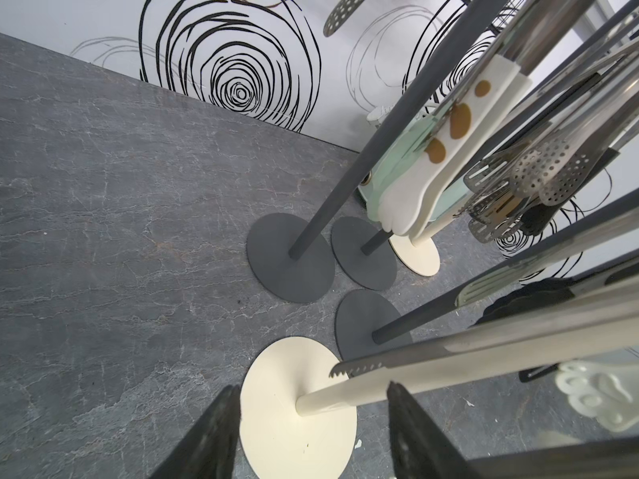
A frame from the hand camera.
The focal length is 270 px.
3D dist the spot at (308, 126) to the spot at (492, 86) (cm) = 49.0
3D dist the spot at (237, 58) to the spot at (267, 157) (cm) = 16.9
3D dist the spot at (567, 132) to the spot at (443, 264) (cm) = 37.0
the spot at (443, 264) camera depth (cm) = 58.9
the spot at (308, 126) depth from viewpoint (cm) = 60.9
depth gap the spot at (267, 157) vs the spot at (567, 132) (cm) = 22.8
